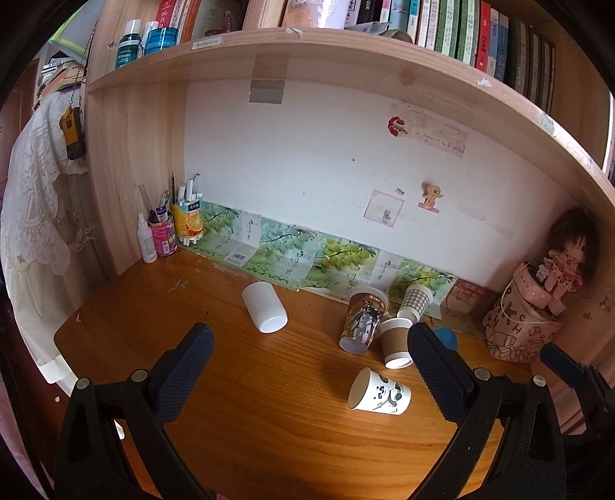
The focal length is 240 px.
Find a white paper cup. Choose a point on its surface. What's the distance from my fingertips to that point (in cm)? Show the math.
Where the fingertips would meet: at (308, 318), depth ≈ 13.1 cm
White paper cup: at (268, 313), depth ≈ 40.0 cm
Ahead = object depth − fingertip depth = 40.0 − 13.1 = 26.9 cm
Right of the fingertips ≈ -7.0 cm
Down from the fingertips ≈ 6.3 cm
Distance = √(ahead² + right² + down²) = √(26.9² + (-7.0)² + 6.3²) = 28.5 cm
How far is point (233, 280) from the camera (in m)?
0.52
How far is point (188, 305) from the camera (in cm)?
43.5
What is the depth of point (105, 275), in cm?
46.1
